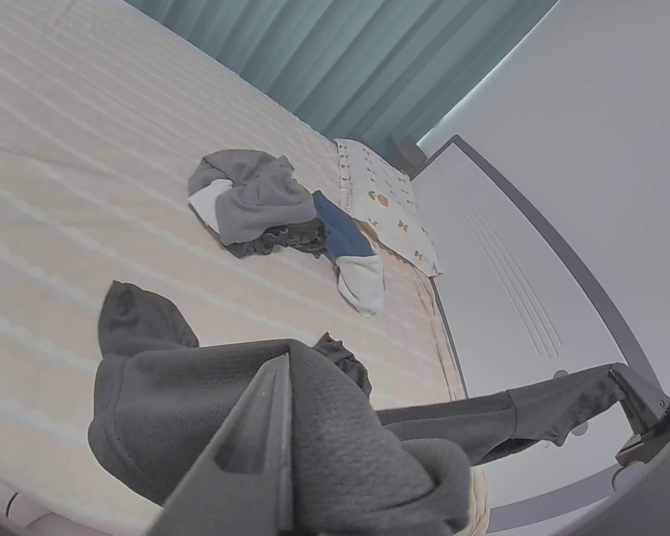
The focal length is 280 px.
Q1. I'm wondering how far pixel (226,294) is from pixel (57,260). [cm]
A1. approx 25.0 centimetres

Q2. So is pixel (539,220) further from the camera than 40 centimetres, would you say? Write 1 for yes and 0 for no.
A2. 1

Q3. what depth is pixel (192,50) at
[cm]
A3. Pixel (192,50) sits about 87.6 centimetres away.

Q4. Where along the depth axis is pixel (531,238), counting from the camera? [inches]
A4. The camera is 30.8 inches from pixel (531,238).

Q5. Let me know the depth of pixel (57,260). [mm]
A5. Pixel (57,260) sits about 253 millimetres away.

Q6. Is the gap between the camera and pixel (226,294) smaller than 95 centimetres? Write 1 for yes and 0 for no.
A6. 1

